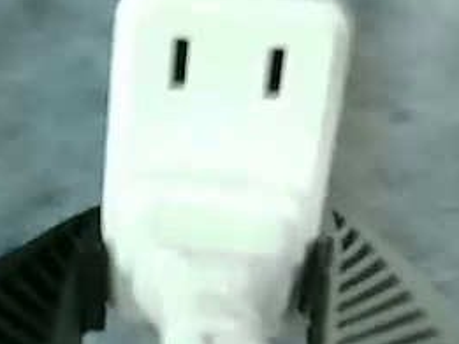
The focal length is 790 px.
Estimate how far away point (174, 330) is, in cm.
8.8
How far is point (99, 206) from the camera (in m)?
0.125
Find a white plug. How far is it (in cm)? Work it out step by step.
Position in the image: (227, 76)
Edges: (104, 192), (323, 214)
Apparent span = sqrt((323 - 104)^2 + (214 - 192)^2) = 220 px
Physical span ≈ 3.0 cm
Distance from the camera = focal length * physical span / apparent span = 790 * 3.0 / 220 = 10.8 cm
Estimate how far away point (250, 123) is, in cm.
10.3
